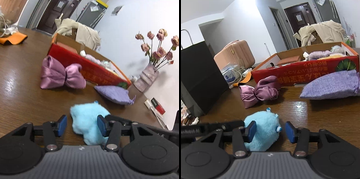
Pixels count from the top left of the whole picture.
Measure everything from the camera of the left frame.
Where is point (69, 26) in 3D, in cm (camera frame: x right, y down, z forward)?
(-21.1, -69.9, 96.5)

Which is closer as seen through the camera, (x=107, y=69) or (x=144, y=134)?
(x=144, y=134)

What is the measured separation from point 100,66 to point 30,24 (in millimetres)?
4002

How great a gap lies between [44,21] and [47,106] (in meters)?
4.803

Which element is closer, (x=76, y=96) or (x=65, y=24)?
(x=76, y=96)

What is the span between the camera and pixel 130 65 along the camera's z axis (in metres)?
1.093

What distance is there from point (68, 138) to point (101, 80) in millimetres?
232

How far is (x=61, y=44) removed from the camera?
400 mm

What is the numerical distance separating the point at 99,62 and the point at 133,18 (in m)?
1.409

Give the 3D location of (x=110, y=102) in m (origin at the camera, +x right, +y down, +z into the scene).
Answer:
(0.068, 0.041, 0.320)

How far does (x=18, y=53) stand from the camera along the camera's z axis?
23.4 centimetres

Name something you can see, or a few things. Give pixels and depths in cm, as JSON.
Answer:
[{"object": "pink satin bow", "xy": [60, 74], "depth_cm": 20.4}, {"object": "orange cloth", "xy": [11, 39], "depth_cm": 25.0}, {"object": "lavender drawstring pouch", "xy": [116, 95], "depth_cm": 29.1}, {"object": "brown wooden table", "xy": [7, 85], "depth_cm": 14.3}, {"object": "red cardboard box", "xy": [89, 69], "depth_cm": 30.1}, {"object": "fluffy light-blue plush toy", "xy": [88, 121], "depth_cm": 15.6}]

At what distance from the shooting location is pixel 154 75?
27.83 inches

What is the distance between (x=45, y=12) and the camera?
3.183 meters

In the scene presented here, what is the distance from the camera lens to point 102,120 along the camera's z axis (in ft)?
0.407

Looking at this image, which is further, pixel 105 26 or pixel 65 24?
pixel 105 26

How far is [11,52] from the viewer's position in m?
0.217

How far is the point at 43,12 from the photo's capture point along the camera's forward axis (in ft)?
10.325
